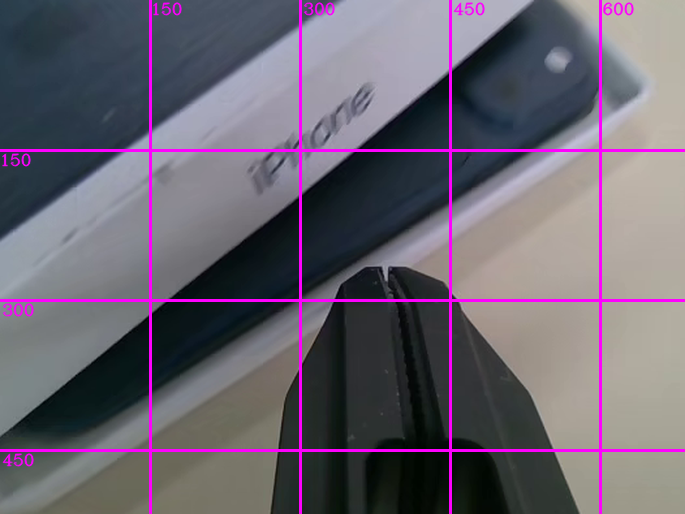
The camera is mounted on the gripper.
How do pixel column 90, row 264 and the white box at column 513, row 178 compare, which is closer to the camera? Pixel column 90, row 264.
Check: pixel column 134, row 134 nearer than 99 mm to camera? Yes.
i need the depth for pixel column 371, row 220 125 mm.
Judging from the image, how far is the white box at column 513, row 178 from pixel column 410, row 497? 100 mm.
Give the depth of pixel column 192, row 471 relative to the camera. 120 mm.
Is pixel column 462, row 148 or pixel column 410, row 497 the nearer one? Pixel column 410, row 497.
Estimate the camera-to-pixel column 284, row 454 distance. 63 mm.
